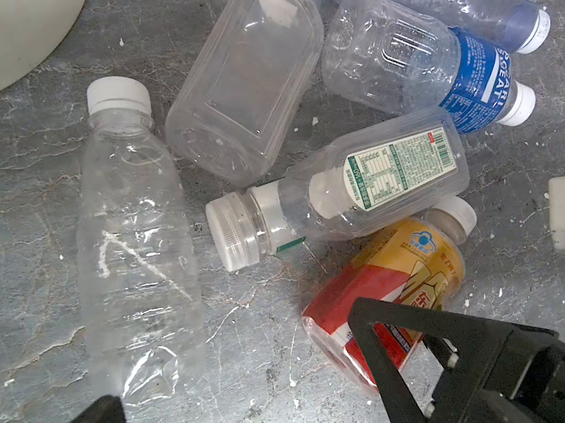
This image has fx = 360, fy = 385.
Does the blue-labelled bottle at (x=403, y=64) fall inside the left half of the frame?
no
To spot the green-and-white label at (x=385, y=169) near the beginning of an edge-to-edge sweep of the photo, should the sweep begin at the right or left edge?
right
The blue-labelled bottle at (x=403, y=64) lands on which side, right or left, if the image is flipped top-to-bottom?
right
